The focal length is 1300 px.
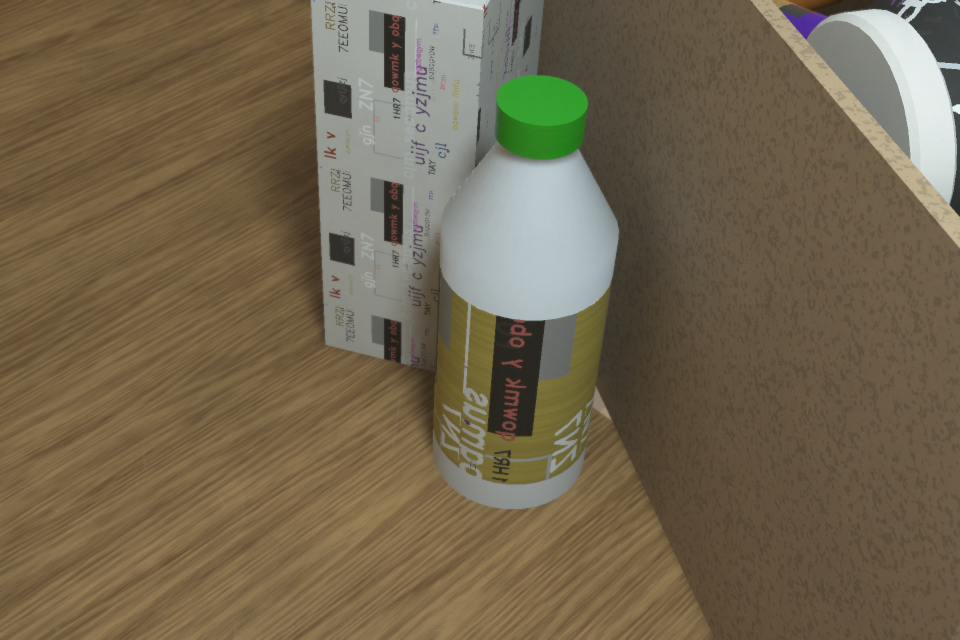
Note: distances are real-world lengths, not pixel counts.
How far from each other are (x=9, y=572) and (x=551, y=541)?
0.668 feet

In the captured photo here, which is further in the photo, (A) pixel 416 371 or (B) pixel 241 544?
(A) pixel 416 371

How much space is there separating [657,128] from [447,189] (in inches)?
3.51

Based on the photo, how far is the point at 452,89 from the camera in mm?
471

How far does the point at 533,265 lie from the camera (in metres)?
0.434

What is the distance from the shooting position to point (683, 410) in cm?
47.1

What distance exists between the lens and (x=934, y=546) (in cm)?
32.1

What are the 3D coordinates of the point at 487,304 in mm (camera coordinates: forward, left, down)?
(446, -3, -5)

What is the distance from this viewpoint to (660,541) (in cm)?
50.7

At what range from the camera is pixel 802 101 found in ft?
1.159

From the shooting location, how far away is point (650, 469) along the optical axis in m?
0.514

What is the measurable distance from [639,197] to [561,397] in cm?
8.0

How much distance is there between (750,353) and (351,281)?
199 mm

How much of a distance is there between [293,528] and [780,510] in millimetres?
194

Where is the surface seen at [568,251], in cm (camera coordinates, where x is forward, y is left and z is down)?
(43.5, -3.0, -2.3)

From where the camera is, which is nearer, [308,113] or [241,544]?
[241,544]

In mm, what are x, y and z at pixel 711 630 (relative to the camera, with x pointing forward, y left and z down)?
(475, -85, 114)

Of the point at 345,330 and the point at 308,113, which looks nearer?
the point at 345,330

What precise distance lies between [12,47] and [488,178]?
42.9 centimetres

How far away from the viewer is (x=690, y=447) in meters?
0.469

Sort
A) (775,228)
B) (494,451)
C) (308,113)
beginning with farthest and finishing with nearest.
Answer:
(308,113) → (494,451) → (775,228)

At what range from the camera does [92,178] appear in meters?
0.661

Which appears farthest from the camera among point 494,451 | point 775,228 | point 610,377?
point 610,377
